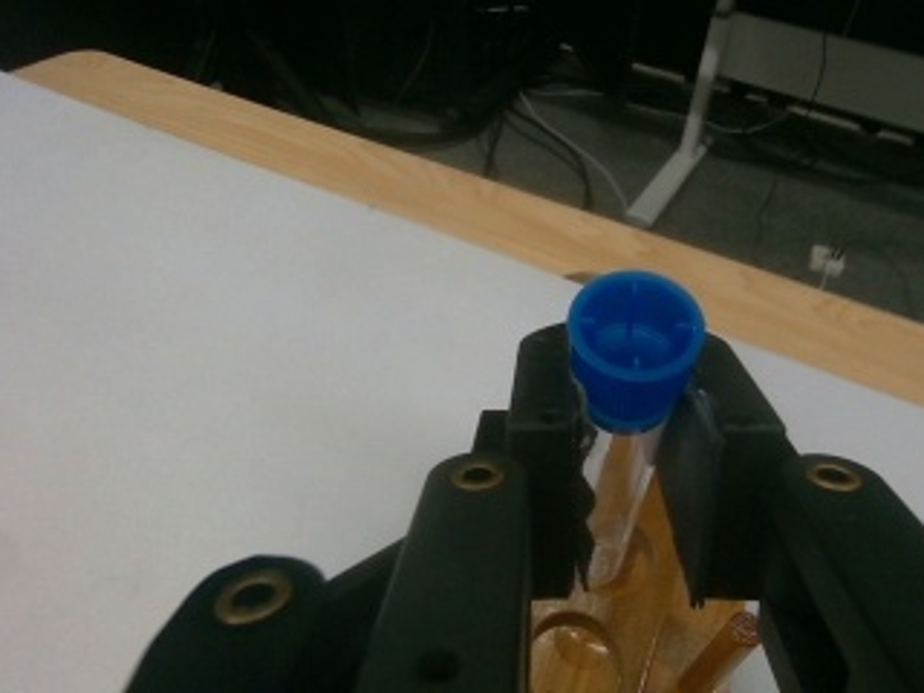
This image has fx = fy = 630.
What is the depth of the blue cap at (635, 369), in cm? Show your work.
Real span ≈ 2.2 cm
Endpoints: (635, 272), (635, 431)
Span in the image = 431 - 272 = 159 px
Depth = focal length · real span / span in the image = 630 · 2.2 / 159 = 8.7 cm
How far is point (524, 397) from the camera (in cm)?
8.2
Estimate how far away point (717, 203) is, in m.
1.591
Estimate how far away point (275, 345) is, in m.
0.321
